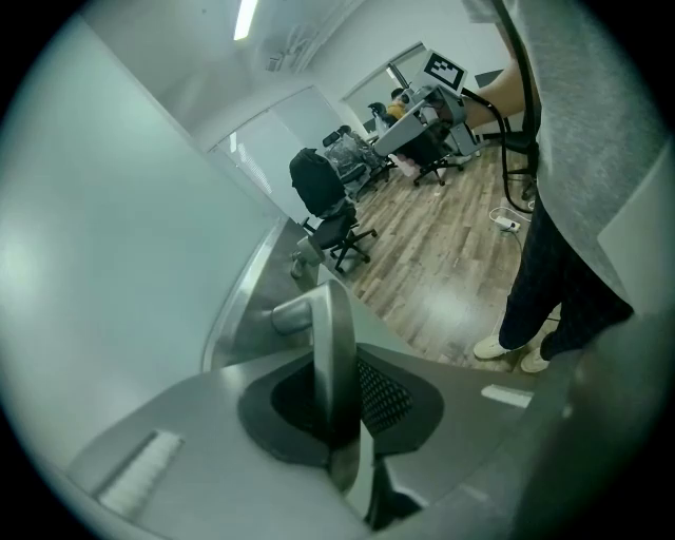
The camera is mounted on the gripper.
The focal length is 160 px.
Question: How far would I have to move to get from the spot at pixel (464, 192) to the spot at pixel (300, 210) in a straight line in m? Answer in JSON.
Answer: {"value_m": 2.40}

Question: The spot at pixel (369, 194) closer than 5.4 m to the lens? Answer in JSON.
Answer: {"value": true}

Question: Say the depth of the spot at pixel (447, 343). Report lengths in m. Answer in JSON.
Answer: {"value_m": 0.72}

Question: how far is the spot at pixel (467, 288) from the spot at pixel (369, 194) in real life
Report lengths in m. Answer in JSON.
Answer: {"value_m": 2.08}

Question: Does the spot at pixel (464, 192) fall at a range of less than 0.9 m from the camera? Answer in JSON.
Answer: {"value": false}

